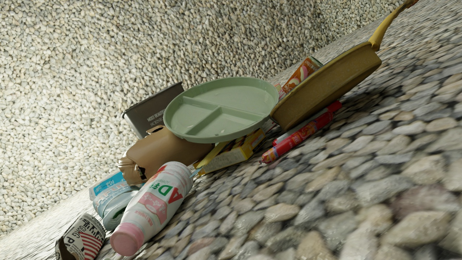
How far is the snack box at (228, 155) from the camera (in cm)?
67.1
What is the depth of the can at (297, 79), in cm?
68.4
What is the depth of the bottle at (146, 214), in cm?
51.4
